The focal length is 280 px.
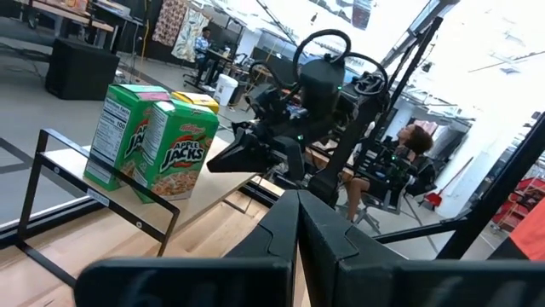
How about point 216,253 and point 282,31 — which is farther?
point 282,31

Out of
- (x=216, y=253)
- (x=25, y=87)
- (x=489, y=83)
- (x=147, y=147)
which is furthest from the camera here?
(x=489, y=83)

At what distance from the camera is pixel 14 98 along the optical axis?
7.697 ft

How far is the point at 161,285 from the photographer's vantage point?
35mm

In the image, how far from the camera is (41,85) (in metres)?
2.813

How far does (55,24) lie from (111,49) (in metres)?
0.842

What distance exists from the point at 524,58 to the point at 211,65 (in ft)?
16.558

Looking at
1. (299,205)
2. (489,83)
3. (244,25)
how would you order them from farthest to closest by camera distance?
(244,25)
(489,83)
(299,205)

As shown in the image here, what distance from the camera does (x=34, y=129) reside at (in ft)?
6.812

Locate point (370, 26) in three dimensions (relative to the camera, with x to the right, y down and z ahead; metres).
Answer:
(1.582, -2.128, 4.525)

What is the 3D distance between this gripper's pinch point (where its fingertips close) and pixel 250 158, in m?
0.295

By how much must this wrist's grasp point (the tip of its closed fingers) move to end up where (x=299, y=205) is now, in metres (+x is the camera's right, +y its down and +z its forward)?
(-0.002, -0.003, -0.020)

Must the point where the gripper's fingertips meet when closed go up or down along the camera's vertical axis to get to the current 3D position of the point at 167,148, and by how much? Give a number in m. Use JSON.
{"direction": "up", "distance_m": 0.027}

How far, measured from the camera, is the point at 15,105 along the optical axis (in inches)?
89.04

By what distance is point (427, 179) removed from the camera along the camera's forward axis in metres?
2.849

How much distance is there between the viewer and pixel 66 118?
95.39 inches

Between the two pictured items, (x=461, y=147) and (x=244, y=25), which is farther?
(x=244, y=25)

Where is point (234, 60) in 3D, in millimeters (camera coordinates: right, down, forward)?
(-752, -1815, 5227)

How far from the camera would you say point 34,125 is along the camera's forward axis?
2111 mm

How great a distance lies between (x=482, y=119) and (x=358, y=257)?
556.7 centimetres

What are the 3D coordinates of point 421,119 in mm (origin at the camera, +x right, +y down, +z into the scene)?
(2582, -630, 4793)

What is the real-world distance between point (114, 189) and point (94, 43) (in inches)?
154.25

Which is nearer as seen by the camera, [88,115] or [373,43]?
[88,115]

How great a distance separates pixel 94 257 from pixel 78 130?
7.850 feet

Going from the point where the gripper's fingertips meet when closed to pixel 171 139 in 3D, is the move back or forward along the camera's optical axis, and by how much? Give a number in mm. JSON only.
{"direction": "forward", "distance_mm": 211}

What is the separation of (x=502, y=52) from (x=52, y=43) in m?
5.898

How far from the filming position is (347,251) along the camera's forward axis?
2.40 inches
